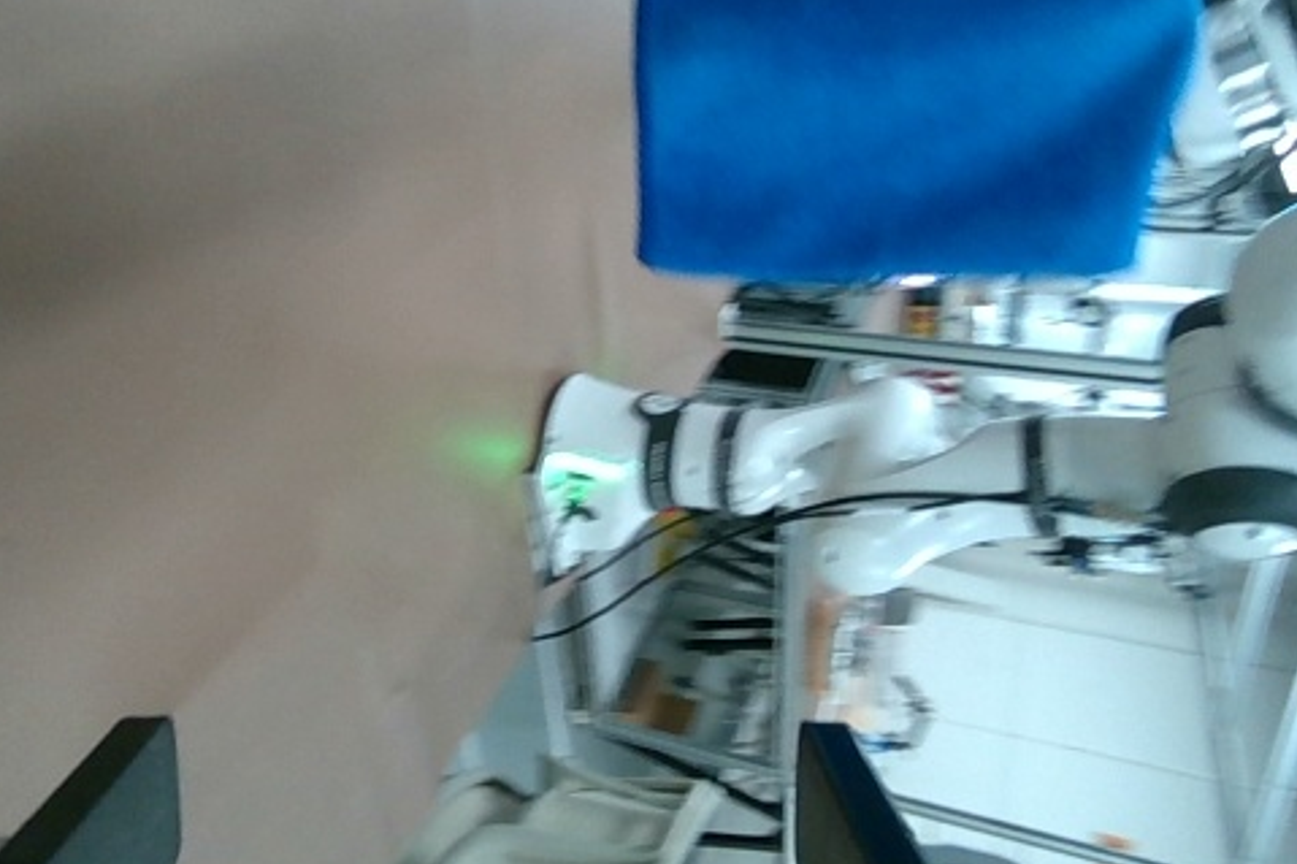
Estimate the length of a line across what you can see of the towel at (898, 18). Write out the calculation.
True size ~ 16.0 cm
Edges: (634, 18), (1200, 18)
Size in the image = 1200 - 634 = 566 px
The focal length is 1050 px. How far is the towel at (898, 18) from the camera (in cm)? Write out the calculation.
Distance from the camera = focal length * true size / size in the image = 1050 * 16.0 / 566 = 29.7 cm
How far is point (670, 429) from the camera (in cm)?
114.2
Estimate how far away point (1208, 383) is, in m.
0.70
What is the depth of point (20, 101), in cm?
51.6
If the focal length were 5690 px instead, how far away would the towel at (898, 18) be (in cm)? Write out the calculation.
Distance from the camera = focal length * true size / size in the image = 5690 * 16.0 / 566 = 160.8 cm
